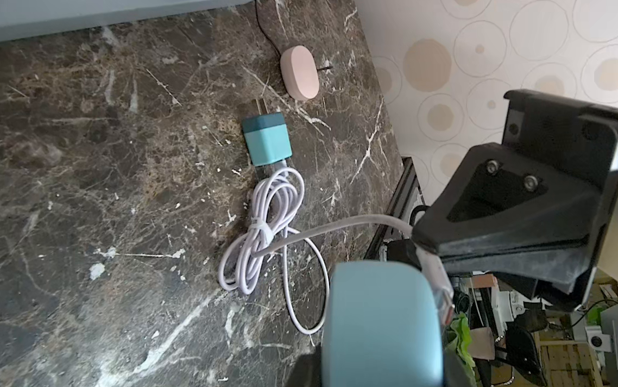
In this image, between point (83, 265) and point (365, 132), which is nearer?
point (83, 265)

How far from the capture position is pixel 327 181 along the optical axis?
50.0 centimetres

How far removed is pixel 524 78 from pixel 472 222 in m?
0.677

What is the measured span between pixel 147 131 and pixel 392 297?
0.258m

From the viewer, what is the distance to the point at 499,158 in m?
0.172

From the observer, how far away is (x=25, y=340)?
0.222 meters

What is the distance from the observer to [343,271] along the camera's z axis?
3.58 inches

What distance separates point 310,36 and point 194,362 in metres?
0.400

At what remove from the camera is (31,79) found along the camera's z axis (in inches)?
9.35

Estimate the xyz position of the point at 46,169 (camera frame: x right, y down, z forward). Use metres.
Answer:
(-0.145, -0.014, 0.239)

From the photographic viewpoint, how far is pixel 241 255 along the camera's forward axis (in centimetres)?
34.2

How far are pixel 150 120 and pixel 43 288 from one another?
12.0 centimetres

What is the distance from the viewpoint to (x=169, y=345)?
0.286 meters

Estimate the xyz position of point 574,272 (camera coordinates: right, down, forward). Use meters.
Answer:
(0.124, 0.035, 0.154)

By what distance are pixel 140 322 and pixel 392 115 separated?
2.205 ft

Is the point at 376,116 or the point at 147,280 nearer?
the point at 147,280

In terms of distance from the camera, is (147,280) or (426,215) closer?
(426,215)

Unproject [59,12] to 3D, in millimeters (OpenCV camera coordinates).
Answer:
(-133, -94, 222)

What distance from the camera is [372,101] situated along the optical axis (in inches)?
26.91

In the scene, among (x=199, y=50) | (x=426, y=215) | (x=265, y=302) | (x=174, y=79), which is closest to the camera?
(x=426, y=215)

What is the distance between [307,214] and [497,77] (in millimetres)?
517

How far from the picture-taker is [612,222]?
0.156m

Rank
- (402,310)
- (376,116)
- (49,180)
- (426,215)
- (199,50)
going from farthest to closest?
(376,116) > (199,50) > (49,180) > (426,215) > (402,310)
